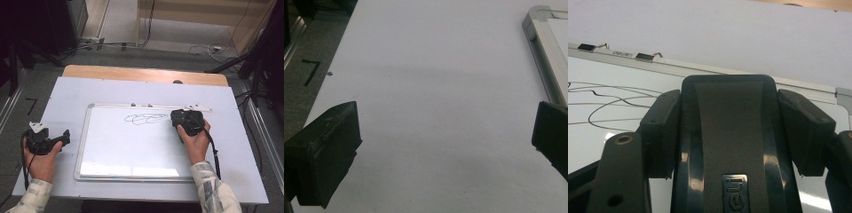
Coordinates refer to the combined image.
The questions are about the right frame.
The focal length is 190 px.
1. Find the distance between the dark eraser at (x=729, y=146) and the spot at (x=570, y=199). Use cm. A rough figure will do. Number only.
6
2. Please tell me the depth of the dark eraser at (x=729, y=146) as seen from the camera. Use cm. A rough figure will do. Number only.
8
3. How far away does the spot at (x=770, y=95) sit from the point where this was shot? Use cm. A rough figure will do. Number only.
9
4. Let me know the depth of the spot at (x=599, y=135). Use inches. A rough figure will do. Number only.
6
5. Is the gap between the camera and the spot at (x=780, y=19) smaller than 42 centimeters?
yes
